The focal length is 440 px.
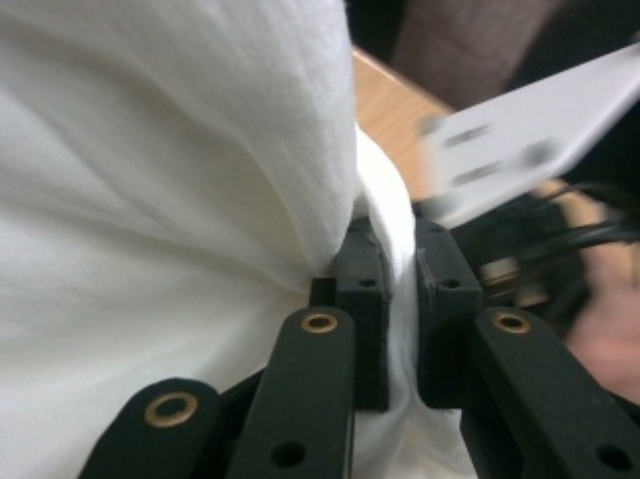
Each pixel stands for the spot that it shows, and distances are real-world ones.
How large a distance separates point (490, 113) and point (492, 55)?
1.11 metres

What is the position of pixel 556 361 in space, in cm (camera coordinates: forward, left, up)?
(6.2, -3.5, -1.8)

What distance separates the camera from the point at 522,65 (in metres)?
1.07

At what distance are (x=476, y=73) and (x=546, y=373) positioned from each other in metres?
1.26

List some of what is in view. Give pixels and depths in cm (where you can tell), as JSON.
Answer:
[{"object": "grey plate", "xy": [544, 125], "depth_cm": 14.3}, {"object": "cloth", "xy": [125, 201]}]

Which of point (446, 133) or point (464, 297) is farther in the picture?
point (446, 133)

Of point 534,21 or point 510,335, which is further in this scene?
point 534,21

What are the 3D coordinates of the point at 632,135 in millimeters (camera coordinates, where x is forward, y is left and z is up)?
(997, -757, 253)

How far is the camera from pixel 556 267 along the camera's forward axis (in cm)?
15.7

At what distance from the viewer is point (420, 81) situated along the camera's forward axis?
1.28m

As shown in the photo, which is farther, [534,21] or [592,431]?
[534,21]

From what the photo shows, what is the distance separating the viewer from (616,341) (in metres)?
0.16

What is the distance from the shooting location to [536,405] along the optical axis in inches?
2.11

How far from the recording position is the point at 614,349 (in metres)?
0.16

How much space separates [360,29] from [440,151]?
1300 millimetres

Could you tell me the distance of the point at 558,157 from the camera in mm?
134

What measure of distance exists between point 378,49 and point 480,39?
12.60 inches

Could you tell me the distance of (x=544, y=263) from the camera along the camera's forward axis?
0.514 ft
